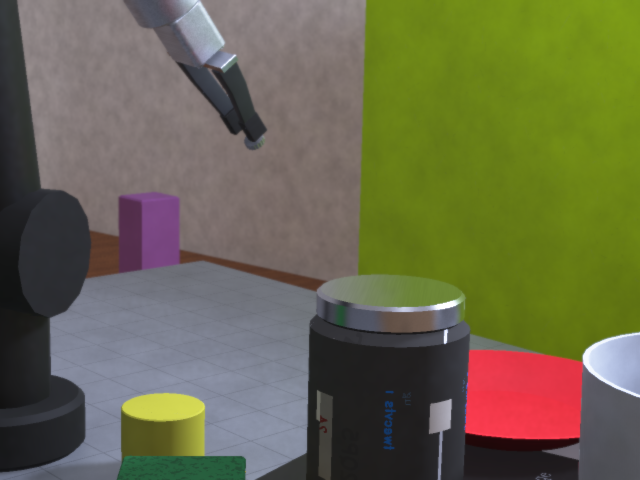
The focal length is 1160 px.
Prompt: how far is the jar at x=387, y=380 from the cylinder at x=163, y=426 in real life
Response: About 16.1 cm, straight-line.

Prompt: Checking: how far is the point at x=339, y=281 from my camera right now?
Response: About 66.1 cm.

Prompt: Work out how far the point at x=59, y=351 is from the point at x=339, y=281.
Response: ~40.5 cm

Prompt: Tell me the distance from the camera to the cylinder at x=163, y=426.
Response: 69.5 cm.

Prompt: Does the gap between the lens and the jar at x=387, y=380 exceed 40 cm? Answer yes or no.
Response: Yes

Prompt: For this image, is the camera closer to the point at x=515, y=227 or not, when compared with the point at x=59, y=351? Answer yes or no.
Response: No

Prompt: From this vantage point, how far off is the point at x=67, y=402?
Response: Its depth is about 75.1 cm.

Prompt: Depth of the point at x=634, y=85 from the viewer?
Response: Estimated at 121.9 cm.

